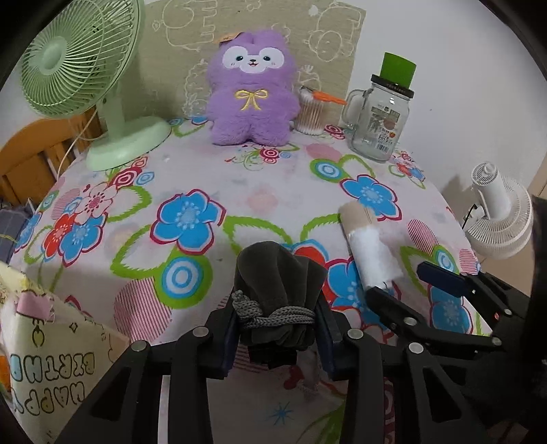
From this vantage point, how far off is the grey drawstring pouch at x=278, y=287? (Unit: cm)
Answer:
9.6 cm
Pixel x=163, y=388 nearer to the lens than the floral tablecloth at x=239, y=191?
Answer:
yes
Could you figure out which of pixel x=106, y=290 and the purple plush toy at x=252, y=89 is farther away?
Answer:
the purple plush toy at x=252, y=89
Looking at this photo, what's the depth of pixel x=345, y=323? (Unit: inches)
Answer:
3.4 in
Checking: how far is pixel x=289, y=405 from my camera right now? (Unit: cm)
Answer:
10.3 cm
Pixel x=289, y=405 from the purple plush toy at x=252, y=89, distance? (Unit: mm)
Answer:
334 mm
